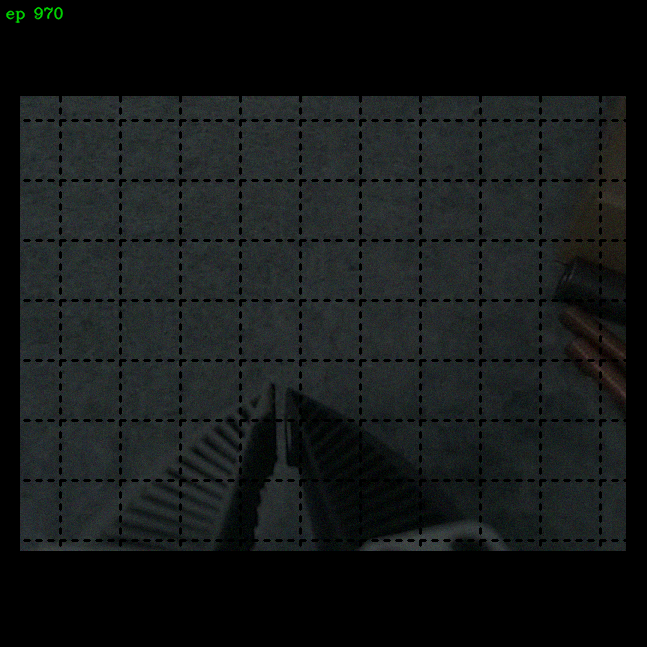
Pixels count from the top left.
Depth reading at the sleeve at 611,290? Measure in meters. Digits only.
0.181

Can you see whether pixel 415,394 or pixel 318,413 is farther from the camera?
pixel 415,394

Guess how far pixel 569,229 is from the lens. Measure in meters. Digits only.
0.193

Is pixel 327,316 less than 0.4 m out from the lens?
Yes.

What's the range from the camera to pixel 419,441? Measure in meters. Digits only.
0.176

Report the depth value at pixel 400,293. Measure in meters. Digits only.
0.205

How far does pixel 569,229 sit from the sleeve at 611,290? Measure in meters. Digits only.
0.029

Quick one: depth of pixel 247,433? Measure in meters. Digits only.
0.110

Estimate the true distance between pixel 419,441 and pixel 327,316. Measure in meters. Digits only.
0.061

